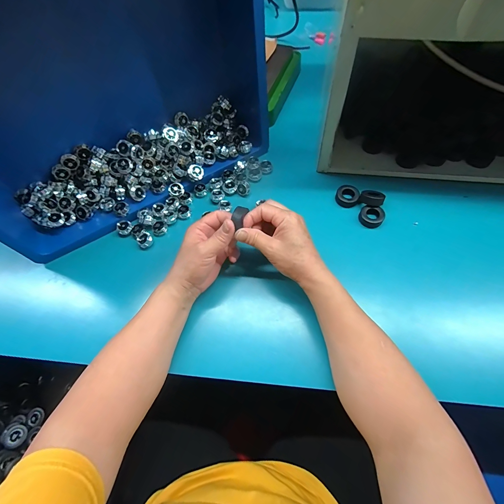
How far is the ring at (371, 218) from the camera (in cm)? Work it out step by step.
Edge pixels: (358, 216), (385, 216)
Physical size ≈ 4.3 cm
Size in pixels = 385 - 358 = 27 px
Focal length ≈ 270 px
Depth = focal length · physical size / size in pixels = 270 · 4.3 / 27 = 43.0 cm
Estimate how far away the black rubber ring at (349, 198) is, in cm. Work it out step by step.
Edge pixels: (335, 196), (359, 196)
Physical size ≈ 4.1 cm
Size in pixels = 359 - 335 = 24 px
Depth = focal length · physical size / size in pixels = 270 · 4.1 / 24 = 46.1 cm
